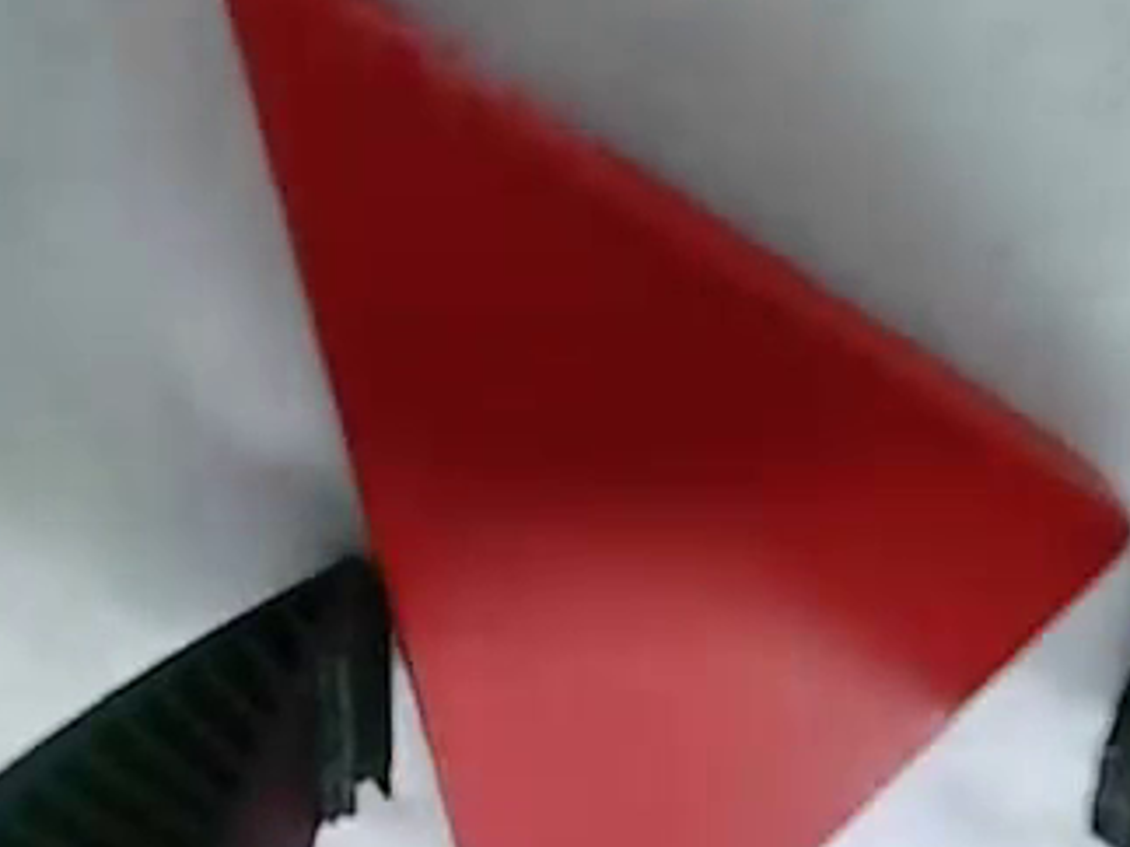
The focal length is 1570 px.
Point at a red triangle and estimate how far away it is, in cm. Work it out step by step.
Pixel: (638, 460)
Endpoints: (368, 519), (941, 361)
Apparent span = sqrt((941 - 368)**2 + (519 - 361)**2) = 594 px
Physical span ~ 4.1 cm
Distance = focal length * physical span / apparent span = 1570 * 4.1 / 594 = 10.8 cm
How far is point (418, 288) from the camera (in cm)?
10.4
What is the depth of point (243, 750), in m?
0.104
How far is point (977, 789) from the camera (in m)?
0.128
